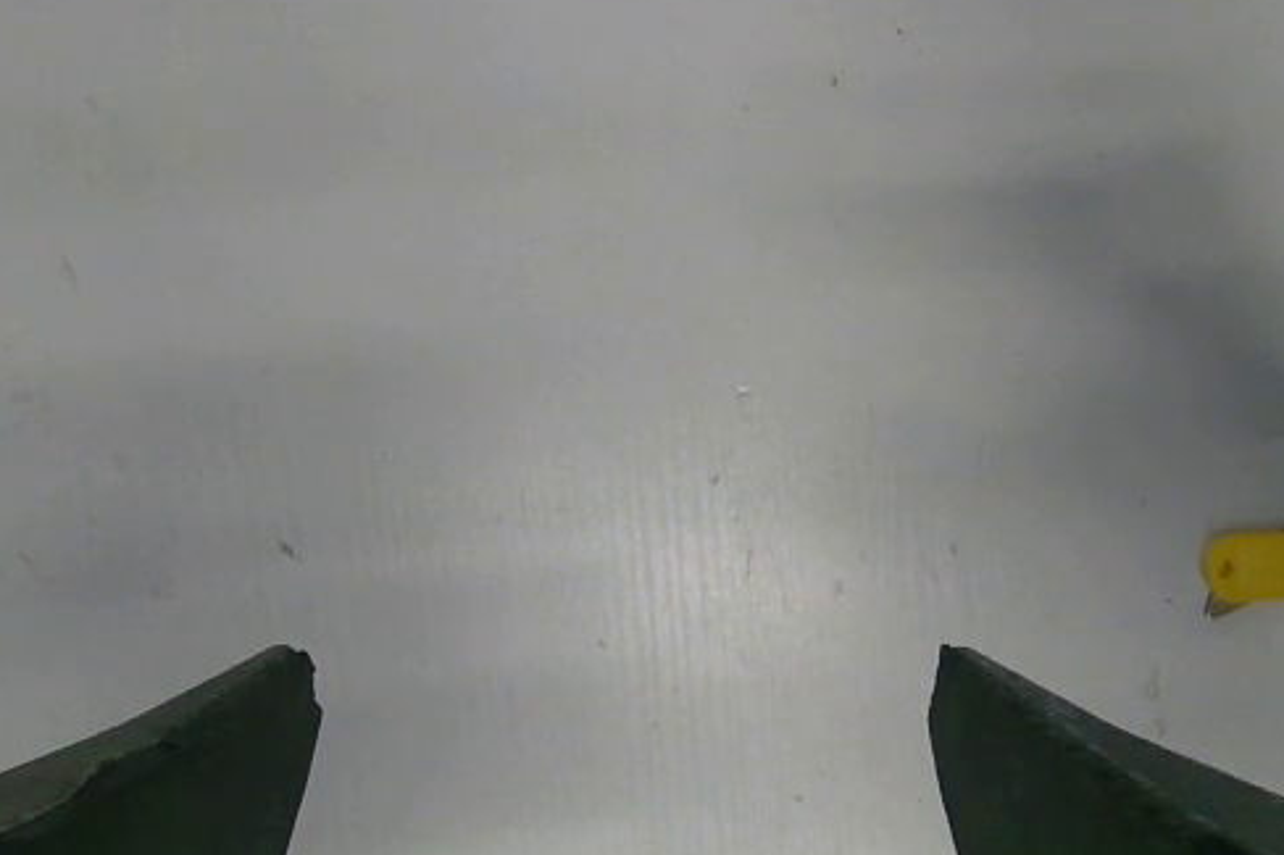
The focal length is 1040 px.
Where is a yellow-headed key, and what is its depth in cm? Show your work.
Location: (1274, 564)
Edges: (1266, 530), (1278, 600)
Size in the image = √((1278 − 1266)² + (600 − 530)²) = 71 px
Physical size ≈ 2.3 cm
Depth = focal length × physical size ÷ size in the image = 1040 × 2.3 ÷ 71 = 33.7 cm
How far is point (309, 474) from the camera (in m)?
0.277
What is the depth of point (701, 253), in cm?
29.8
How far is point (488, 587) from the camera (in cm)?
28.6
